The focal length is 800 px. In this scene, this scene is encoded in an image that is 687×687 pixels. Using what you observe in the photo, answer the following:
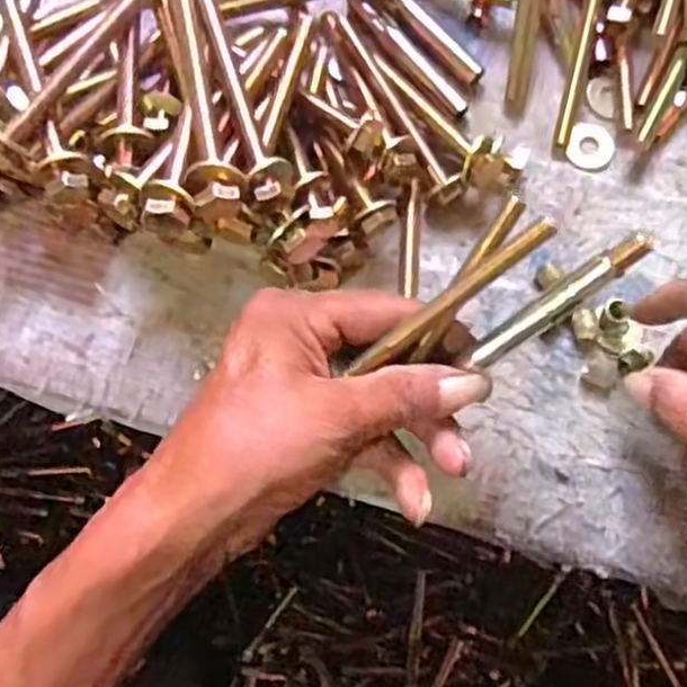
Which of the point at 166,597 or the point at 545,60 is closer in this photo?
the point at 166,597

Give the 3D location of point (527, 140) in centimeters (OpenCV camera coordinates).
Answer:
(9.3, -10.2, 40.7)

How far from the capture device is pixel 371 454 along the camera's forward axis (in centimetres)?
31.9

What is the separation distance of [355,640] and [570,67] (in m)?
0.473

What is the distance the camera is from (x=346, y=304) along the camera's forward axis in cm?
30.5

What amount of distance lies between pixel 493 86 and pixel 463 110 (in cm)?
2.9

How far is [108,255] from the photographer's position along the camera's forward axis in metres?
0.389

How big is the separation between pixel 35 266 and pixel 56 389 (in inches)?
2.40

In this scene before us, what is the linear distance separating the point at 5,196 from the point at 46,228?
0.024m

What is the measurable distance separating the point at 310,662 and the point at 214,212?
1.569 ft

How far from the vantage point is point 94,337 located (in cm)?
36.9

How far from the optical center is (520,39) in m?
0.405

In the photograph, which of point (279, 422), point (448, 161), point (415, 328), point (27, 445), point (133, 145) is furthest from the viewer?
point (27, 445)

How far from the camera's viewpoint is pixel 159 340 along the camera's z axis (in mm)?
369

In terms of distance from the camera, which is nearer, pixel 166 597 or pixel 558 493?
pixel 166 597

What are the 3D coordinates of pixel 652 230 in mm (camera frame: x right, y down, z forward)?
(153, -56, 398)

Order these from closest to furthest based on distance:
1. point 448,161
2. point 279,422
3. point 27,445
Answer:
point 279,422, point 448,161, point 27,445

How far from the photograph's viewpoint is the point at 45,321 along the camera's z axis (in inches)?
14.67

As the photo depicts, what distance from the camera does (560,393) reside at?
37.5cm

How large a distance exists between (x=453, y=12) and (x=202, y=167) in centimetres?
18.9

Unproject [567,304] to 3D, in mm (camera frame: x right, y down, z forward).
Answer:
(80, -13, 285)

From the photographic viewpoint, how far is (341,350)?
1.037ft

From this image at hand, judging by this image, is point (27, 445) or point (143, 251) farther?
point (27, 445)
